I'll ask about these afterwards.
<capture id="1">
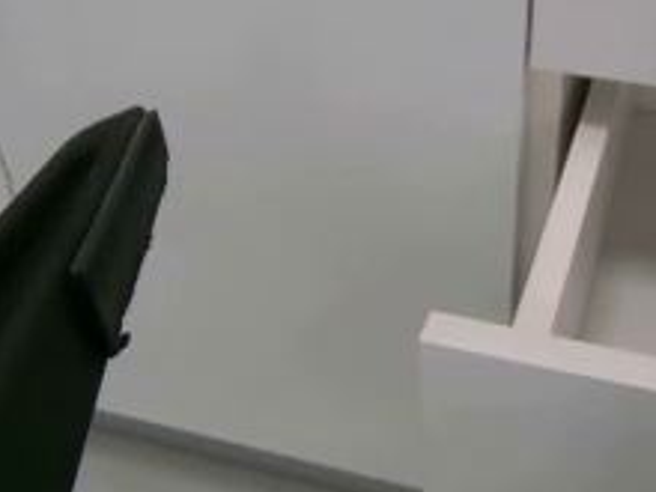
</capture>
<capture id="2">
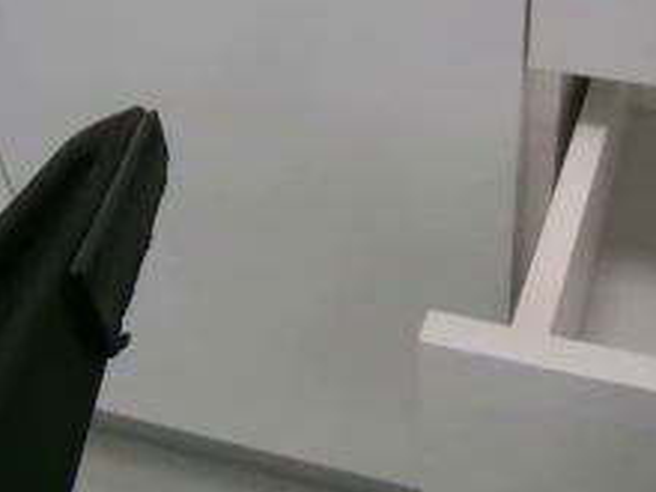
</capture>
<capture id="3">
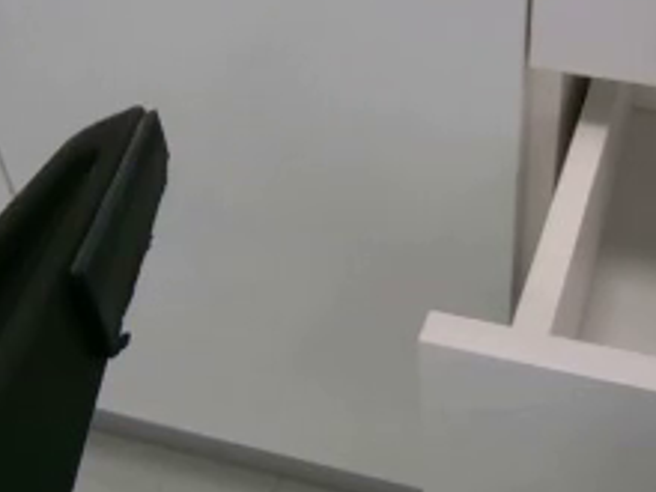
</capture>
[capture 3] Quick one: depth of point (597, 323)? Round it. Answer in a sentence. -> Point (597, 323) appears at a camera distance of 61 centimetres.
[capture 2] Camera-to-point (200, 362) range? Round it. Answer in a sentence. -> Along the camera's viewing axis, point (200, 362) is 82 centimetres out.
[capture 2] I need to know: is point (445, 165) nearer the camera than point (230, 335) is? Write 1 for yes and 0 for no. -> 1
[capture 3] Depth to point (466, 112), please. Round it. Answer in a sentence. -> Looking through the camera, point (466, 112) is about 57 centimetres away.
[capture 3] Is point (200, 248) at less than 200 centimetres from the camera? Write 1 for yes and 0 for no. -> 1
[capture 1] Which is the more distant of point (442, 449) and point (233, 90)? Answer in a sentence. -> Seen from the camera, of point (442, 449) and point (233, 90) the further one is point (233, 90).
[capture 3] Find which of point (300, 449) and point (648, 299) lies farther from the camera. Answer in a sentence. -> Of point (300, 449) and point (648, 299), the camera is farther from point (300, 449).
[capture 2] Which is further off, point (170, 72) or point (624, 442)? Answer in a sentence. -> Given point (170, 72) and point (624, 442), the farther one from the lens is point (170, 72).
